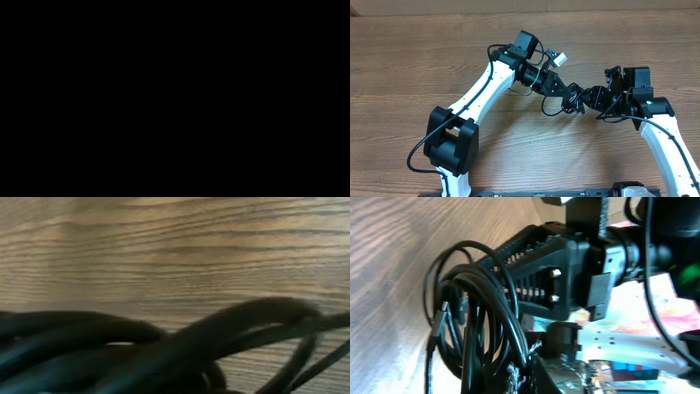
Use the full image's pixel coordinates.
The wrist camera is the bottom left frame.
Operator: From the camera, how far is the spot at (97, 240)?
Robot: 35.7cm
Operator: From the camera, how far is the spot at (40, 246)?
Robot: 41.4cm
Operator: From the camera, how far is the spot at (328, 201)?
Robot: 22.4cm
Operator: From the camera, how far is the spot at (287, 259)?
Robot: 24.5cm
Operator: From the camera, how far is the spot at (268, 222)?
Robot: 25.0cm
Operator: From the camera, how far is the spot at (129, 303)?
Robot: 34.0cm
